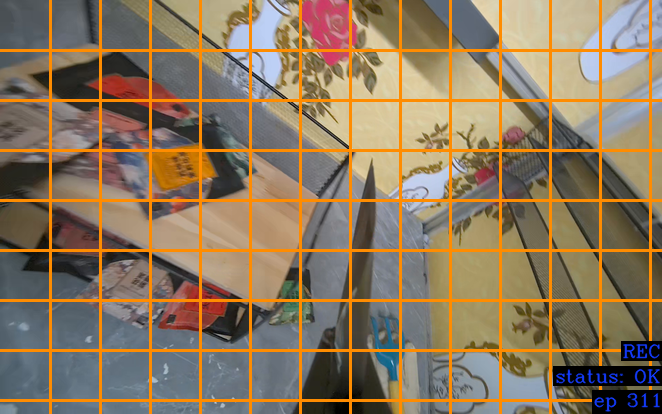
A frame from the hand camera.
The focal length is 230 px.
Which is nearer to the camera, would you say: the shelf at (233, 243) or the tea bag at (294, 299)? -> the shelf
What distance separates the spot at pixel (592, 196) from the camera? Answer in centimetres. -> 47.6 centimeters
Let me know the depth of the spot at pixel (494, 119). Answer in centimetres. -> 56.9 centimeters
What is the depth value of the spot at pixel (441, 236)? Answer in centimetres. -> 75.8 centimeters
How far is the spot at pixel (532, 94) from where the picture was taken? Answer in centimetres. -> 51.1 centimeters
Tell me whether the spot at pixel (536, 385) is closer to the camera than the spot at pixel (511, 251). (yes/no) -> yes
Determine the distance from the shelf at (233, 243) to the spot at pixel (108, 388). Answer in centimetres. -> 21.0 centimeters
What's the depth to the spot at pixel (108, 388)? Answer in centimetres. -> 25.2 centimeters
